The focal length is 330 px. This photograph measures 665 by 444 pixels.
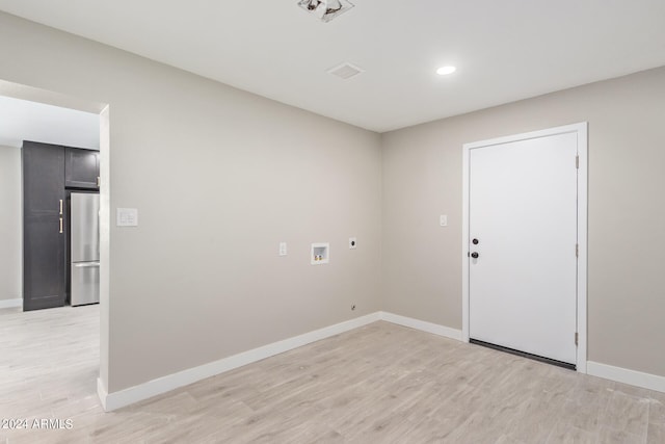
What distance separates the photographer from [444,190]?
383cm

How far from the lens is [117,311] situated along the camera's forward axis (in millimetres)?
2320

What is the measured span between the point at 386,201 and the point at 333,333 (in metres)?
1.84

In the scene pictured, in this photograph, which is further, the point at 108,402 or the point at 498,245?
the point at 498,245

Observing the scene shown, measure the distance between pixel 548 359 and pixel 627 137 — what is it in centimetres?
205

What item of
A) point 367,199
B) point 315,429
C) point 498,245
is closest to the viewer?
point 315,429

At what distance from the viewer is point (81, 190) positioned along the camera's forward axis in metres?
5.52

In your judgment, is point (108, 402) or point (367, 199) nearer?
point (108, 402)

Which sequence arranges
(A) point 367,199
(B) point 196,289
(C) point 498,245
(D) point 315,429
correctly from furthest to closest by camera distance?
(A) point 367,199 → (C) point 498,245 → (B) point 196,289 → (D) point 315,429

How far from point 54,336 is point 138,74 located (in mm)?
3311

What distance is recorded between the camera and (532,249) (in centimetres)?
320

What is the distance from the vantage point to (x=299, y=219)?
139 inches

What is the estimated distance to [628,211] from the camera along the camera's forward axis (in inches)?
106

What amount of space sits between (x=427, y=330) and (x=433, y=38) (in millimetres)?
3110

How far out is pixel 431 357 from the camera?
3223 millimetres

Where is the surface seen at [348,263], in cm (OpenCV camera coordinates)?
(20, 51, 409)

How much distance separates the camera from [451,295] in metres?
3.77

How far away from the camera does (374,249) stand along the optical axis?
4434 millimetres

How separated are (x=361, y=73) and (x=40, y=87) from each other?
85.1 inches

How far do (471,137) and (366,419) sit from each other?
9.64 ft

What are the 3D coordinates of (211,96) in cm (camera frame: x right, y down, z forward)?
(-103, -107, 281)

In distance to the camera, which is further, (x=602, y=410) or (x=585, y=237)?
(x=585, y=237)

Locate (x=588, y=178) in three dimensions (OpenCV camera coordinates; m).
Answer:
(2.22, -0.38, 2.87)
